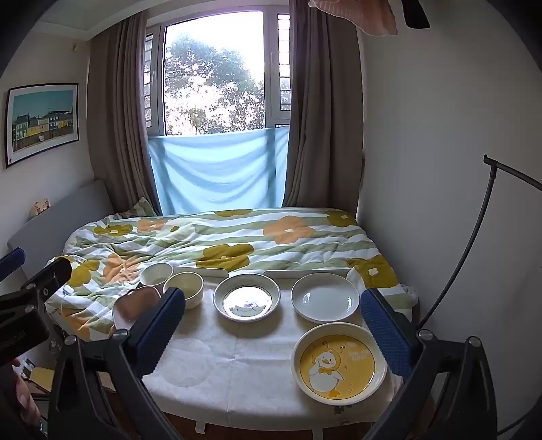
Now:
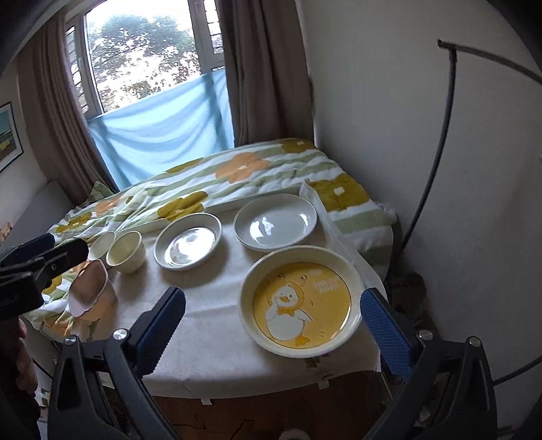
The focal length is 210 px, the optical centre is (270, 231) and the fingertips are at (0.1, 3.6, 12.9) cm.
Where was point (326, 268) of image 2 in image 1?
[360, 342]
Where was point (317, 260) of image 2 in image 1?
[355, 336]
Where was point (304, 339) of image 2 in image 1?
[336, 393]
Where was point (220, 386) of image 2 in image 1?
[261, 419]
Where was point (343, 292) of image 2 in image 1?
[370, 362]
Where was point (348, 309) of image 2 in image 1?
[372, 375]
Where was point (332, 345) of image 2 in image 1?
[355, 399]
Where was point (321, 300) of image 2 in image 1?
[353, 366]
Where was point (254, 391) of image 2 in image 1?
[287, 427]
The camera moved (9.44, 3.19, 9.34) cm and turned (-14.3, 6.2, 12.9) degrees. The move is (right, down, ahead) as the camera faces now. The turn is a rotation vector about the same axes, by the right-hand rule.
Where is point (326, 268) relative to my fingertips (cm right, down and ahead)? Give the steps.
In image 1: (360, 342)
Lens distortion: too large to triangulate
Depth by eye ~ 35.5 cm
Right of the camera ~ 9.7 cm
Down from the camera ~ 6.5 cm
From the fingertips = (right, down, depth) - fingertips = (9.7, 6.5, 35.5) - (0.1, 3.6, 12.9) = (9.6, 2.9, 22.6) cm
Between the fingers? no
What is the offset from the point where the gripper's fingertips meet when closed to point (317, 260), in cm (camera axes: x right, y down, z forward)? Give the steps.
In image 1: (355, 336)
Lens distortion: too large to triangulate
Depth by eye ~ 36.2 cm
Right of the camera ~ 8.4 cm
Down from the camera ~ 5.2 cm
From the fingertips = (right, down, depth) - fingertips = (8.4, 5.2, 36.2) - (0.1, 3.6, 12.9) = (8.3, 1.6, 23.3) cm
Between the fingers? no
